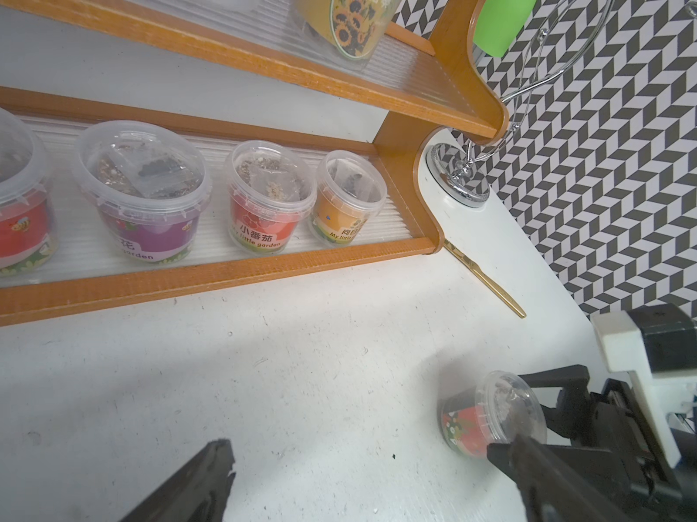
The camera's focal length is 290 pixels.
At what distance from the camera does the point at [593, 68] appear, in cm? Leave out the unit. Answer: 55.1
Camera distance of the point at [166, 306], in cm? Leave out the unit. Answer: 22.7
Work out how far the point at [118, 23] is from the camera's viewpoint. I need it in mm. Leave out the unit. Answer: 129
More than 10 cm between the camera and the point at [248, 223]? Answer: Yes.
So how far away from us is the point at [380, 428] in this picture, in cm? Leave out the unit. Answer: 25.0
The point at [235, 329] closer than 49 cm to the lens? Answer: Yes.
